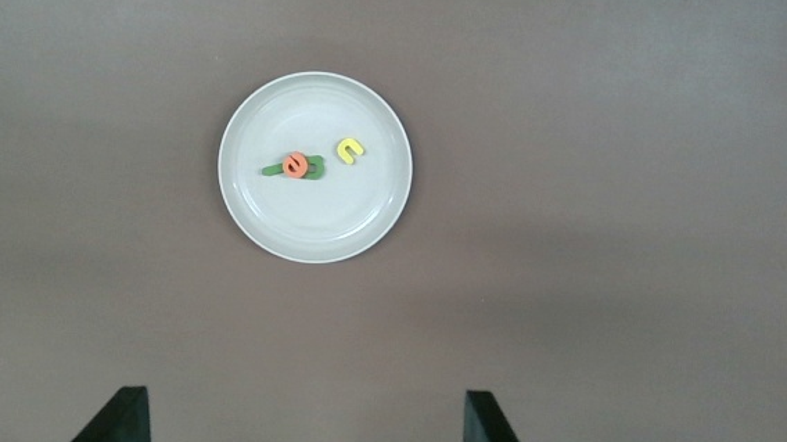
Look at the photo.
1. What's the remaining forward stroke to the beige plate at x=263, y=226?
Estimated 416 mm.
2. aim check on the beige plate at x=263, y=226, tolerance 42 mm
no
